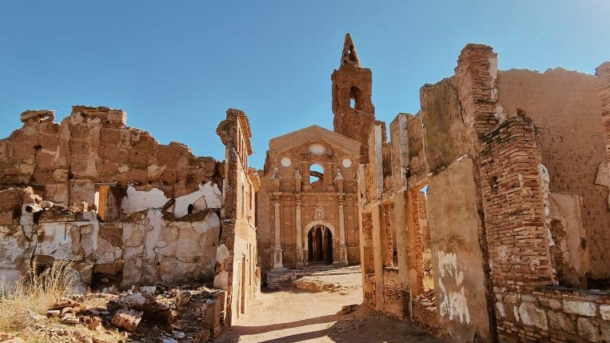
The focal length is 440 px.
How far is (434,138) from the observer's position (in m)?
9.15

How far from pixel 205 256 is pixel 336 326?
394 centimetres

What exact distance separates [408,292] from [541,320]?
471 cm

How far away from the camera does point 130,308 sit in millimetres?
8133

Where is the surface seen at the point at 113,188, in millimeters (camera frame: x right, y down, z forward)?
(-5639, 496, 13113)

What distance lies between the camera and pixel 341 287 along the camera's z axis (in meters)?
19.9

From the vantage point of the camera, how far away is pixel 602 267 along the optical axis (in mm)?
6837

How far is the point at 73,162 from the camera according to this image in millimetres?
13235

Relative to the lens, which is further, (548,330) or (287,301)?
(287,301)

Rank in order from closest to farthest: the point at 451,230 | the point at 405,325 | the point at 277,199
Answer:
the point at 451,230 → the point at 405,325 → the point at 277,199

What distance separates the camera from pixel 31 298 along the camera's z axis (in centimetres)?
728

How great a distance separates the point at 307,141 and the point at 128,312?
930 inches

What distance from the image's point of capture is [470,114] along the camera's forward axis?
758 cm

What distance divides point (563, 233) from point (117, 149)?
1177 centimetres

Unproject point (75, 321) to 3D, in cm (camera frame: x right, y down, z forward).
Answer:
(-354, 233, 690)

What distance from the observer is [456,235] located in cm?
799

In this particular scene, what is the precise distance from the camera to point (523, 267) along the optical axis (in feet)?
20.0

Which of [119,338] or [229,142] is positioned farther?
[229,142]

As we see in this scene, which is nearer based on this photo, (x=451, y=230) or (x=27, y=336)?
(x=27, y=336)

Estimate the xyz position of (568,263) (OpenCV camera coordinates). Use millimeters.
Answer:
(3995, 1396, 6434)

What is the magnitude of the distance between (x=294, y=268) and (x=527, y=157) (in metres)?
22.4

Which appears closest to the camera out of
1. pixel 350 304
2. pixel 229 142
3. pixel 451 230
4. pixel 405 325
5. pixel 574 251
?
pixel 574 251

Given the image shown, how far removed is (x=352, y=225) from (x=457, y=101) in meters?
21.5
